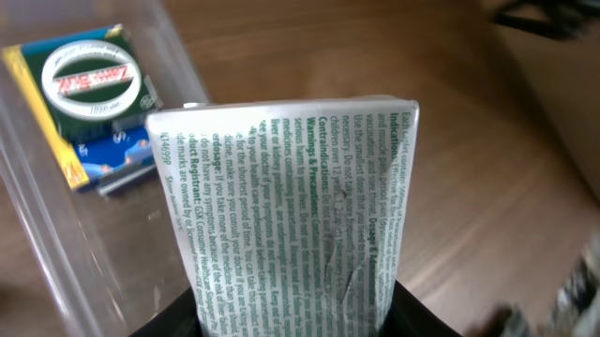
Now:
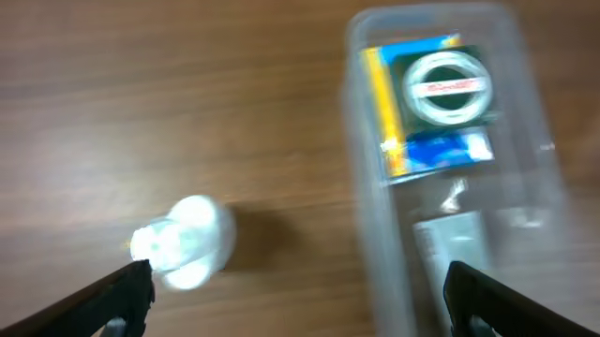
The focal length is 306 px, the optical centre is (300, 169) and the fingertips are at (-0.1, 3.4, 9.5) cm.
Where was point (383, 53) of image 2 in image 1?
[22, 51]
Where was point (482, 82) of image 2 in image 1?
[132, 68]
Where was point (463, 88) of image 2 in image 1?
[110, 77]
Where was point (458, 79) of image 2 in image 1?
[104, 67]
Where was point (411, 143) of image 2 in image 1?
[80, 147]
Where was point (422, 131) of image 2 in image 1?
[81, 131]
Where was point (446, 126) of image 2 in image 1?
[102, 120]
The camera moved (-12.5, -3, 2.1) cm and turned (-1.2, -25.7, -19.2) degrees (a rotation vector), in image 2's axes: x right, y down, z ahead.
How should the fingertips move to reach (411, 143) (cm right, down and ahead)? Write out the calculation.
Match in image 1: (80, 147)
Lens distortion: small
Corrected for the turn = (80, 147) rotated by (1.2, 25.7, 19.2) degrees = (260, 106)
Parallax in x = 260 − 411 = -151 px
Pixels from centre = 260 − 300 = -40 px
Depth = (focal length × move right − pixels from centre × move ahead) / parallax = (306 × (-12.5) − (-40) × 2.1) / (-151) = (-3825 − (-84)) / (-151) = -3741 / (-151) = 24.8 cm
Right of the camera = (x − centre x) × depth / focal length = (411 − 300) × 24.8 / 306 = 9.0 cm
Down from the camera = (y − centre y) × depth / focal length = (143 − 169) × 24.8 / 306 = -2.1 cm
From the fingertips = (right, down, depth) − fingertips = (9.0, -2.1, 24.8) − (-0.1, 3.4, 9.5) = (9.1, -5.5, 15.3) cm
Is that point where the fingertips would close? no
